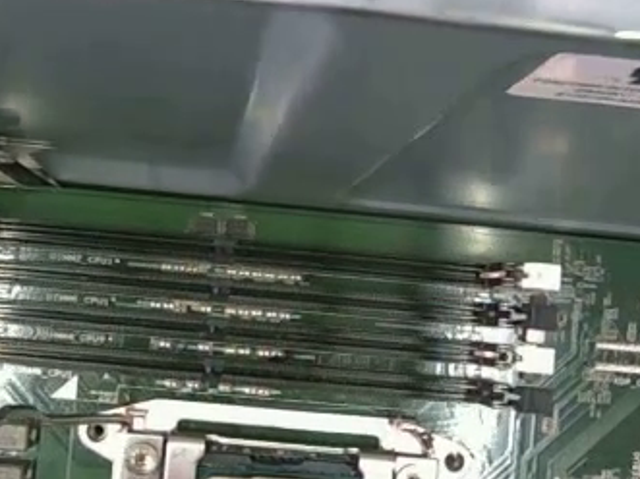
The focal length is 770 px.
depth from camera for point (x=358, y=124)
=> 13.1 cm
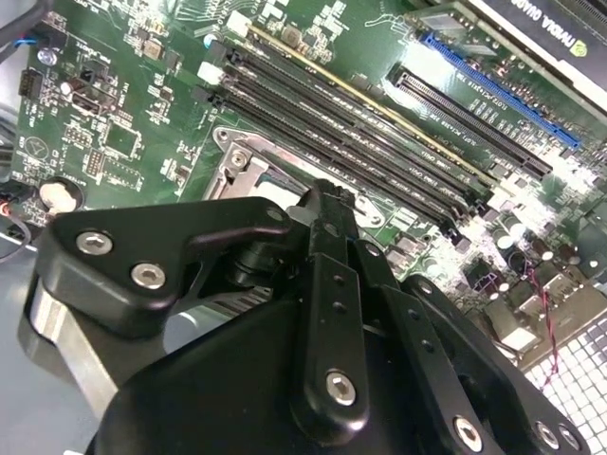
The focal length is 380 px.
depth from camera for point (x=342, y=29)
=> 16.3 cm
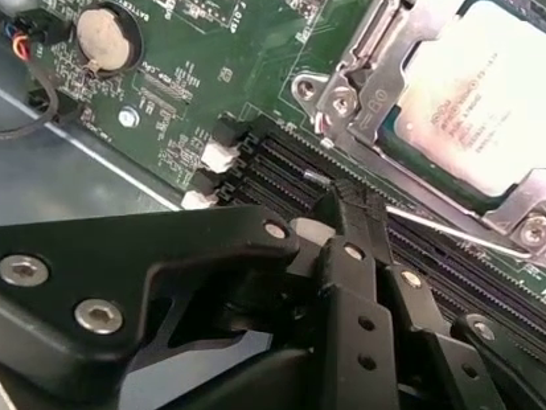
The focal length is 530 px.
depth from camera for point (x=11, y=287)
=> 6.9 cm
